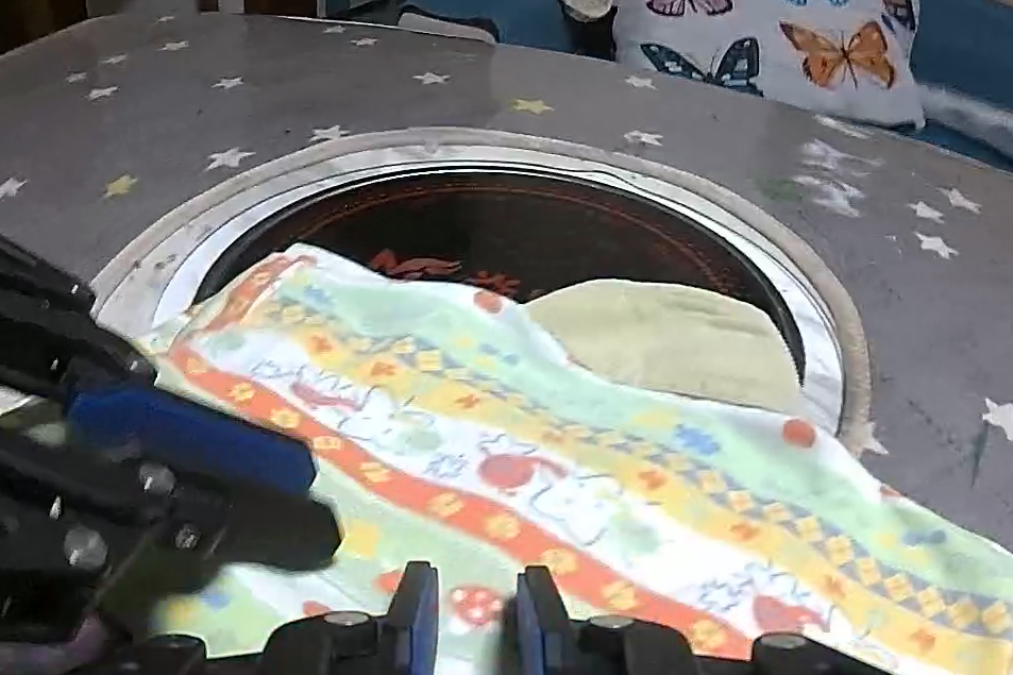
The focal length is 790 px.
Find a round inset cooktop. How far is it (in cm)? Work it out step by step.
Location: (523, 236)
Endpoints: (260, 223), (775, 287)
Size in pixels = √((775 - 260)² + (287 - 223)²) = 519 px
True size ≈ 24.1 cm
Distance = focal length · true size / size in pixels = 790 · 24.1 / 519 = 36.7 cm
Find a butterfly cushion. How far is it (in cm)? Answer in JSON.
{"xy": [759, 11], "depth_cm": 136.4}
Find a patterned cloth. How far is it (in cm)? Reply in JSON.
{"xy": [470, 453], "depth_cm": 21.0}
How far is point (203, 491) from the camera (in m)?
0.153
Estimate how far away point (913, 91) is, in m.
1.356
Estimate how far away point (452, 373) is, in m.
0.244
